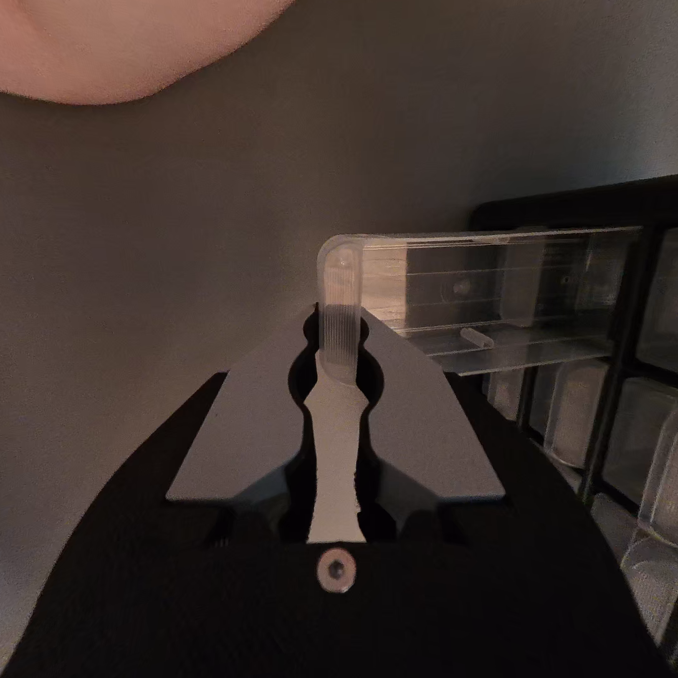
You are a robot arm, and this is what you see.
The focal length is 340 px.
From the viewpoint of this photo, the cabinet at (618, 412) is 15 cm away.
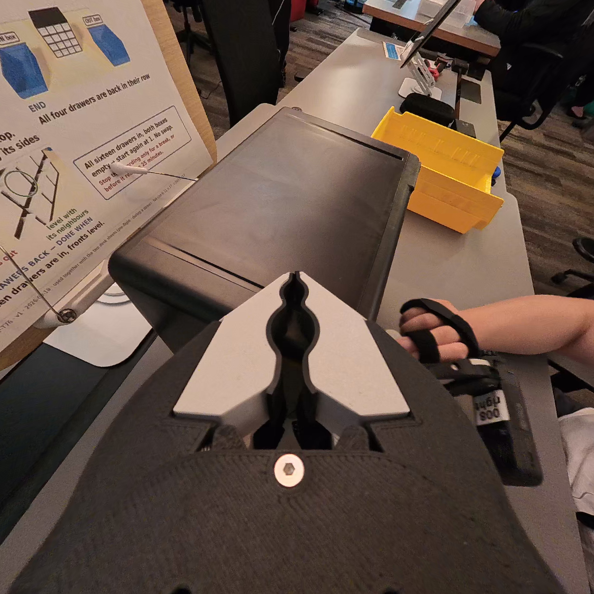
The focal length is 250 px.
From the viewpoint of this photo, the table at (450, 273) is 49 cm away.
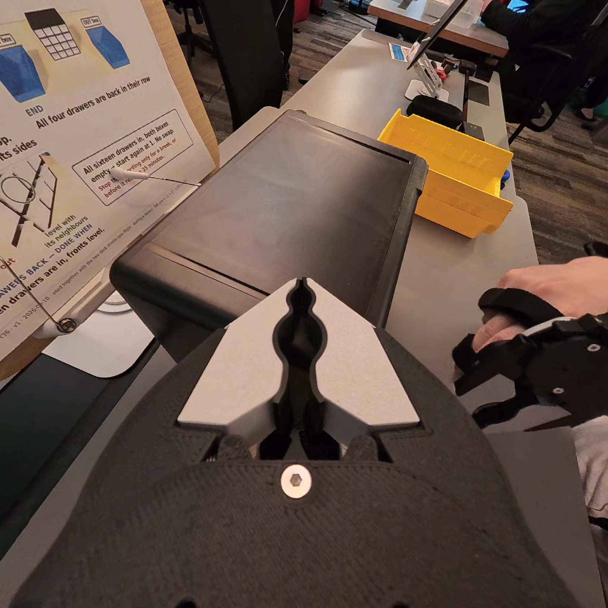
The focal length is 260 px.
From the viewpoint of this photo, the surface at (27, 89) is 17 cm away.
